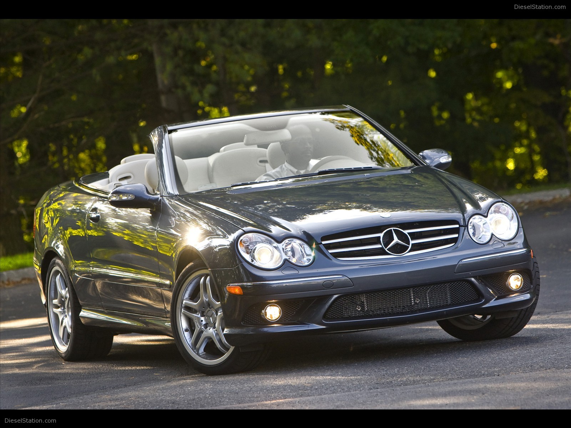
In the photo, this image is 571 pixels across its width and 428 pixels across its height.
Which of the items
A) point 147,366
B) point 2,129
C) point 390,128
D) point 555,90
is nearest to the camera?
point 147,366

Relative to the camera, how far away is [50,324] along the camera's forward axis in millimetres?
15781

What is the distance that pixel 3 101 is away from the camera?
44.8 m

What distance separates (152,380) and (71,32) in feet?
129

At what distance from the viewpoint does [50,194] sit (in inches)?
656

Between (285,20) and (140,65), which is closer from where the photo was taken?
(285,20)

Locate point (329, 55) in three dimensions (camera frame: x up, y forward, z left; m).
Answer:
(3.95, 47.94, -1.09)

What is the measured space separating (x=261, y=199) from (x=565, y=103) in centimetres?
4738

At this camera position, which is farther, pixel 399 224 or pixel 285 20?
pixel 285 20

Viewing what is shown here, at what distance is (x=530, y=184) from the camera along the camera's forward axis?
7437 centimetres

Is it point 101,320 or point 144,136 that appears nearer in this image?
point 101,320

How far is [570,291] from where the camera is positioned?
16.5 meters

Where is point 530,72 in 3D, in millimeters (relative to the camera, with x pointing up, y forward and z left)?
(4467, 60656, -7733)

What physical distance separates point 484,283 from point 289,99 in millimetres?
41550

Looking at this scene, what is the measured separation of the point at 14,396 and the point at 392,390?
336 cm

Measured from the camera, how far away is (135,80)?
55531mm

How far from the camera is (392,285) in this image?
10828mm

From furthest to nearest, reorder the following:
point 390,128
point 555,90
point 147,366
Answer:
point 555,90
point 390,128
point 147,366

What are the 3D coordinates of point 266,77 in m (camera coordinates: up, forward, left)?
(3.97, 55.94, 0.56)

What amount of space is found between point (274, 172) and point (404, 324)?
9.20 feet

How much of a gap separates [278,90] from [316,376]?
146 ft

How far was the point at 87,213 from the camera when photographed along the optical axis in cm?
1462

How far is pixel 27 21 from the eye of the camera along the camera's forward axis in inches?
1715
